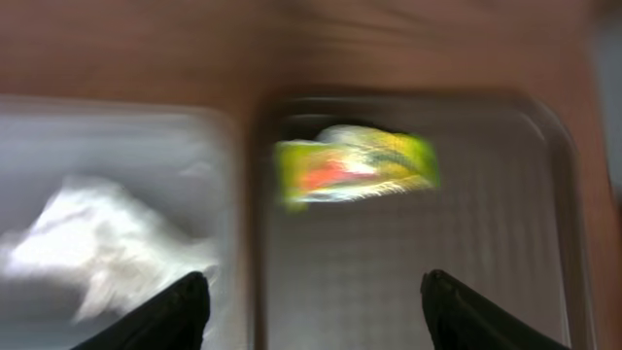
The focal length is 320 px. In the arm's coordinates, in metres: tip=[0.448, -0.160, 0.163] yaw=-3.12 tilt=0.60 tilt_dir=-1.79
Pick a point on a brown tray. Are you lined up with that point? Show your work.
Brown tray: at (489, 228)
Where the gripper would land if lowered straight down: (279, 242)
Offset right in the image ≈ 0.189 m
Offset up in the image ≈ 0.011 m
Image right, in the arm's axes = (cos(yaw), sin(yaw)) = (cos(-3.12), sin(-3.12)) = (-1.000, -0.022)
Image up, in the arm's axes = (-sin(yaw), cos(yaw)) = (0.022, -1.000)
Move = offset right · image right + offset up · image up = 0.189 · (-1.000, -0.022) + 0.011 · (0.022, -1.000) = (-0.189, -0.015) m
Target = tip + move = (0.448, -0.160) + (-0.189, -0.015) = (0.259, -0.175) m
Length of the move = √((-0.189)² + (-0.015)²) = 0.190 m
Lined up (within 0.02 m)? 0.190 ≥ 0.02, so no
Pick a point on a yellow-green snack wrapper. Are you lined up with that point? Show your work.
Yellow-green snack wrapper: at (363, 161)
Where the gripper would land if lowered straight down: (279, 242)
Offset right in the image ≈ 0.066 m
Offset up in the image ≈ 0.066 m
Image right, in the arm's axes = (cos(yaw), sin(yaw)) = (cos(-3.12), sin(-3.12)) = (-1.000, -0.022)
Image up, in the arm's axes = (-sin(yaw), cos(yaw)) = (0.022, -1.000)
Move = offset right · image right + offset up · image up = 0.066 · (-1.000, -0.022) + 0.066 · (0.022, -1.000) = (-0.065, -0.067) m
Target = tip + move = (0.448, -0.160) + (-0.065, -0.067) = (0.383, -0.227) m
Length of the move = √((-0.065)² + (-0.067)²) = 0.093 m
Lined up (within 0.02 m)? 0.093 ≥ 0.02, so no
